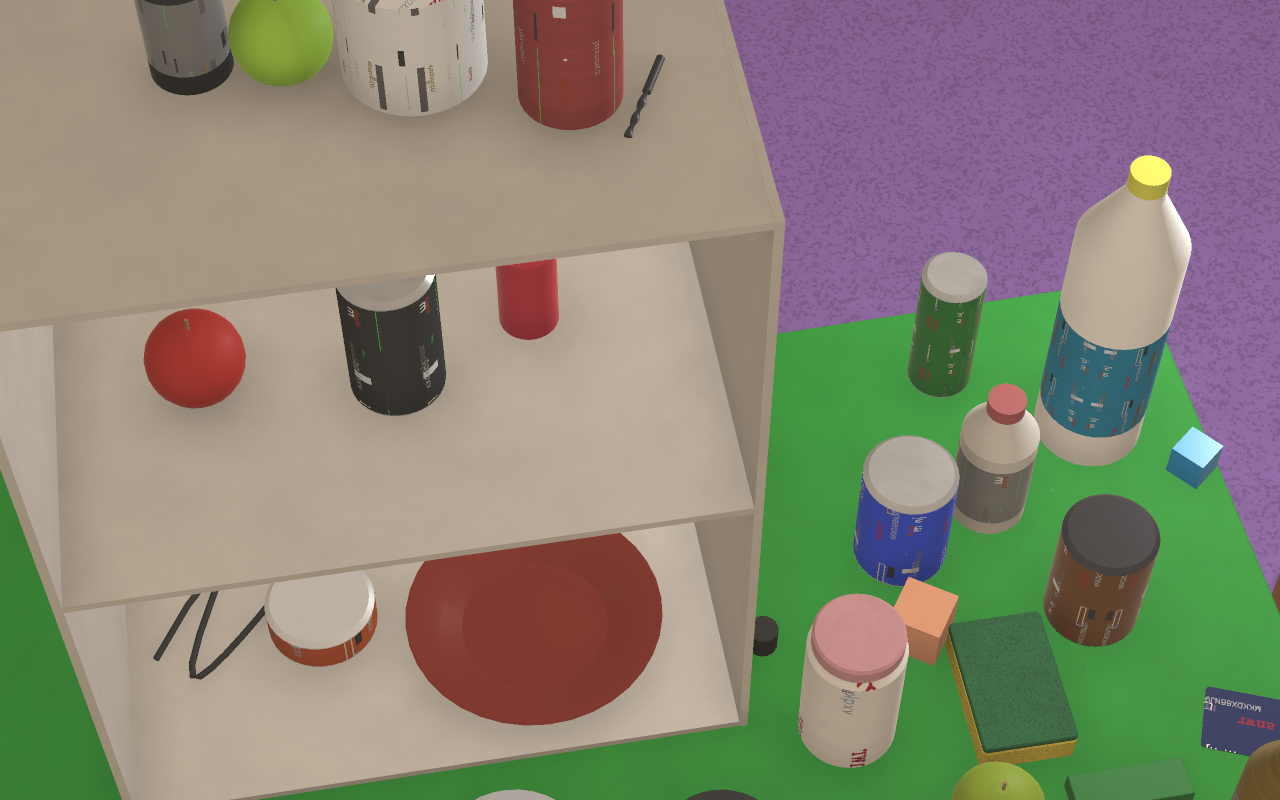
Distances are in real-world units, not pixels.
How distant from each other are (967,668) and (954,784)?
0.291ft

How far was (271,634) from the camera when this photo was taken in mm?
1836

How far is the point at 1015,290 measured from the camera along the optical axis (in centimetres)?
307.2

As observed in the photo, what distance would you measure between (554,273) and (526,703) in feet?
1.194

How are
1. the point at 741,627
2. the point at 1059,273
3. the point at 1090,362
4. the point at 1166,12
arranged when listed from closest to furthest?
the point at 741,627 → the point at 1090,362 → the point at 1059,273 → the point at 1166,12

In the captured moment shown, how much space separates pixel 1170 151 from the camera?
322.0 cm

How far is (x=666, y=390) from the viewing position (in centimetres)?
164.0

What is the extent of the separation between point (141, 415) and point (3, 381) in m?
0.208

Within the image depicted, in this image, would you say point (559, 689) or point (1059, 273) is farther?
point (1059, 273)

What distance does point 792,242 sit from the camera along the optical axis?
312.1 cm

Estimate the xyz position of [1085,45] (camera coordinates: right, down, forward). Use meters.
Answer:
(0.626, -0.498, 3.341)

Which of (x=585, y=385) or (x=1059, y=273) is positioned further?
(x=1059, y=273)

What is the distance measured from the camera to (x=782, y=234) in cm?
136.1

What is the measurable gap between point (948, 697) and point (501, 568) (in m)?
0.365

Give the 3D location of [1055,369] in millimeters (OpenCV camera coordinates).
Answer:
(332, -24, 1903)

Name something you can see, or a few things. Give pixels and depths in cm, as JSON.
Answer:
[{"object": "bottle", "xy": [1113, 319], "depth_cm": 181.1}, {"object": "sponge", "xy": [1010, 689], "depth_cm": 179.9}]

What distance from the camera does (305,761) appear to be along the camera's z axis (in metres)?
1.789

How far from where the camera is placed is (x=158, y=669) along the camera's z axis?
1837 mm
